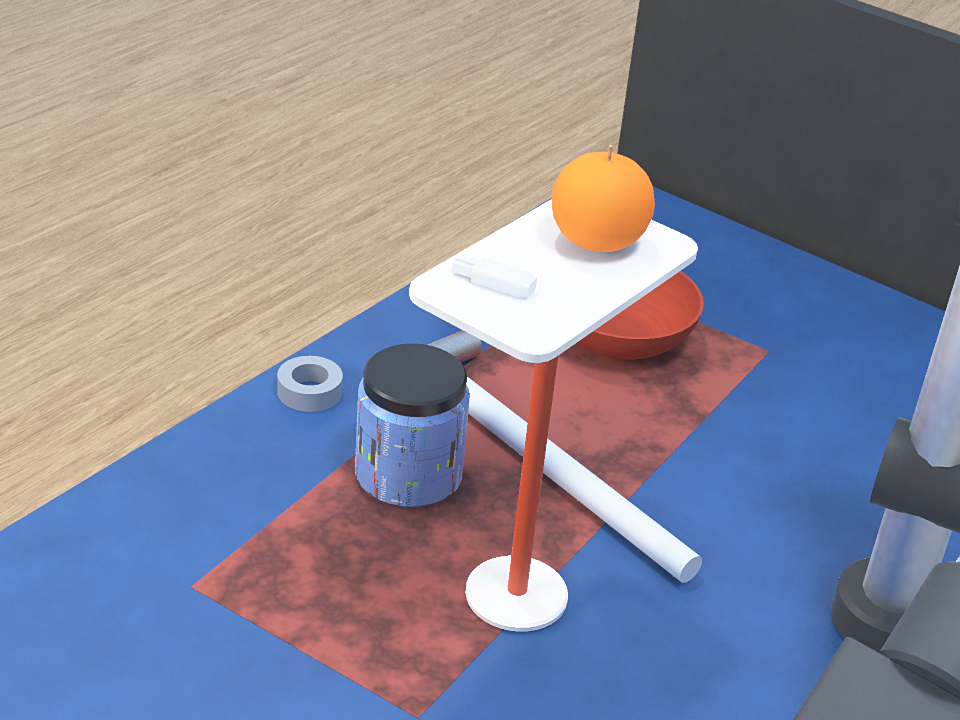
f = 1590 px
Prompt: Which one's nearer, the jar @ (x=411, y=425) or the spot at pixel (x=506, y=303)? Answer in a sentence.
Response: The spot at pixel (x=506, y=303) is the nearer one.

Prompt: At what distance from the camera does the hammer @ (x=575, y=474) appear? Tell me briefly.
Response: Roughly 129 centimeters from the viewpoint.

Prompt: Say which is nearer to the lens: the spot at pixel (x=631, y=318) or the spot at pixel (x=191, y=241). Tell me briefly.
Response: Should be the spot at pixel (x=631, y=318).

